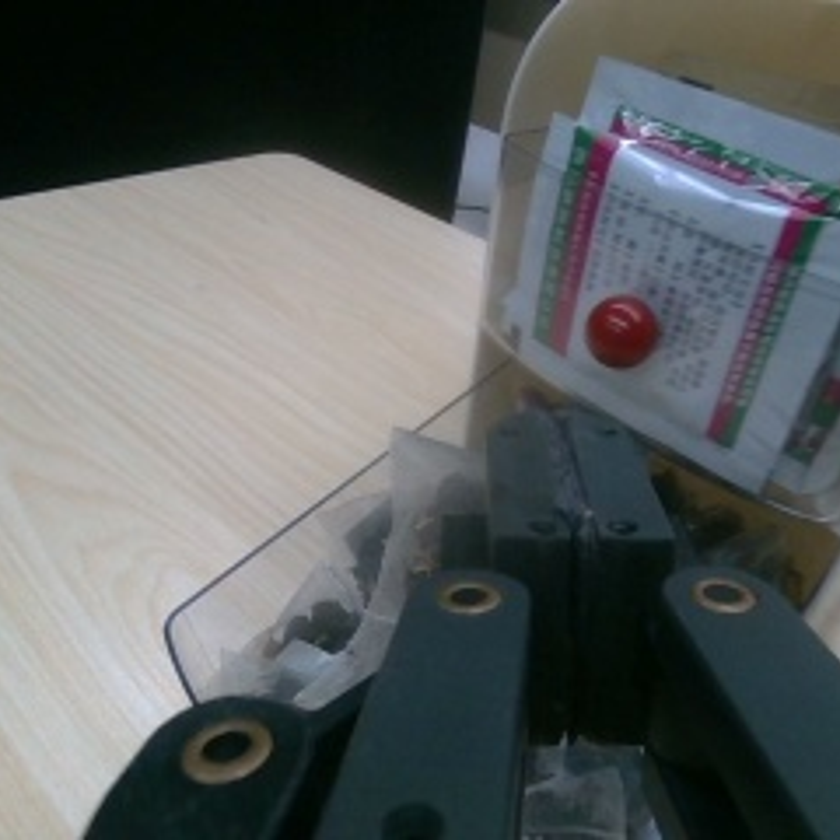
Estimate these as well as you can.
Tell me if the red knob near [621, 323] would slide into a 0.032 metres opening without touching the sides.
Yes.
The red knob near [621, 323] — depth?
17.6 centimetres.
